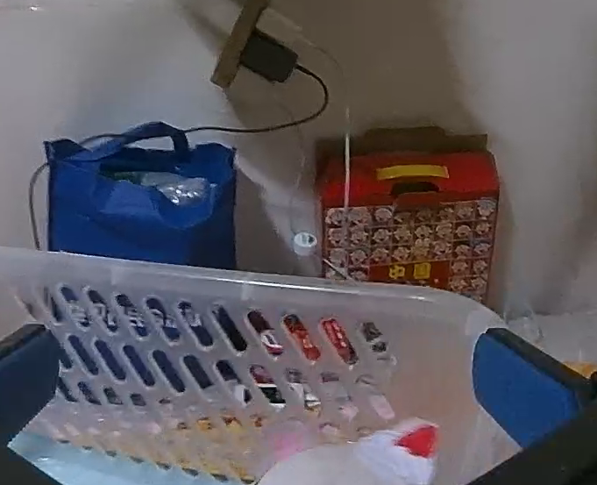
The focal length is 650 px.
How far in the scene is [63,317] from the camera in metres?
0.305

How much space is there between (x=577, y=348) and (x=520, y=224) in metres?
0.221

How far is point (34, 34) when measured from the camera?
2.647 feet

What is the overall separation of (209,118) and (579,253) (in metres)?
0.655

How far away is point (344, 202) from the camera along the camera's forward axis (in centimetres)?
90.3

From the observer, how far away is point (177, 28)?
82.9 cm

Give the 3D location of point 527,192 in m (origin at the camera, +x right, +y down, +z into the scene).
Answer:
(0.361, -0.074, 0.987)

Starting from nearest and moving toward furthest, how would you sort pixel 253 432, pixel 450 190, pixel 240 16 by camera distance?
pixel 253 432 < pixel 240 16 < pixel 450 190

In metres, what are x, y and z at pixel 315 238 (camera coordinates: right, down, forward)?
(0.025, -0.005, 0.970)

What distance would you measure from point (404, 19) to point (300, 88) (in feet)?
0.574

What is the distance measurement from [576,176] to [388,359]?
840mm

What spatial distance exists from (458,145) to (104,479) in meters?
0.763

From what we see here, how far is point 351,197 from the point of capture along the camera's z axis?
903 mm

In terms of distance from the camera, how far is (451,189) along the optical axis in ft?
2.992

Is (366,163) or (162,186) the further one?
(366,163)

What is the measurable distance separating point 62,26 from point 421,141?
1.753ft

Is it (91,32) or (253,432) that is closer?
(253,432)

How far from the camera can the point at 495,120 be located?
933 millimetres

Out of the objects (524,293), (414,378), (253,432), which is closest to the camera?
(414,378)

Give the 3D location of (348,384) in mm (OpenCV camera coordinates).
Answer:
(22, 61, 277)

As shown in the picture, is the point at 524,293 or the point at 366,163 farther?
the point at 524,293

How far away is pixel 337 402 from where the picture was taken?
0.282m

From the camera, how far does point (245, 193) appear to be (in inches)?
36.92
